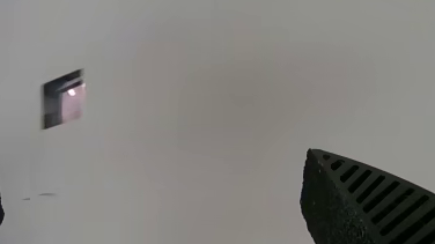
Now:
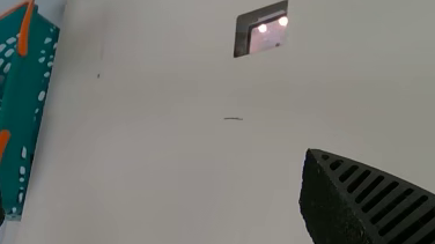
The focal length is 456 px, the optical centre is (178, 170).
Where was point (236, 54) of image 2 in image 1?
[45, 125]
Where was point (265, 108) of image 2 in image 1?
[73, 183]
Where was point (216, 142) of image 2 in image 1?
[36, 220]
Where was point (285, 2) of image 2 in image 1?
[79, 71]
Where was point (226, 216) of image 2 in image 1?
out of view
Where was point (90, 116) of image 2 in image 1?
out of view
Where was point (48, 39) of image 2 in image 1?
out of view
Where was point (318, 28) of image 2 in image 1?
[109, 100]
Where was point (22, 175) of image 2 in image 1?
out of view
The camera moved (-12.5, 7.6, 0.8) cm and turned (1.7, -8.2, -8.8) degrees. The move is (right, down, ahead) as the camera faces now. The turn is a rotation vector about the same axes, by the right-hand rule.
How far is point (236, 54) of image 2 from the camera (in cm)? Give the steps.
In image 1: (45, 125)
Lens distortion: small
Without the rotation = (45, 125) rotated by (-1.7, 8.2, 8.8) degrees = (121, 125)
Parallax in x = 121 - 236 = -115 px
Pixels from centre = 121 - 178 = -57 px
Depth = (focal length * move right - pixels from centre * move ahead) / parallax = (456 * (-12.5) - (-57) * 0.8) / (-115) = (-5700 - (-45.6)) / (-115) = -5654.4 / (-115) = 49.2 cm
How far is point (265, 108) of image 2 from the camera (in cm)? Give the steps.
In image 1: (73, 183)
Lens distortion: small
Without the rotation = (73, 183) rotated by (-1.7, 8.2, 8.8) degrees = (138, 185)
Parallax in x = 138 - 265 = -127 px
Pixels from centre = 138 - 178 = -40 px
Depth = (focal length * move right - pixels from centre * move ahead) / parallax = (456 * (-12.5) - (-40) * 0.8) / (-127) = (-5700 - (-32)) / (-127) = -5668 / (-127) = 44.6 cm
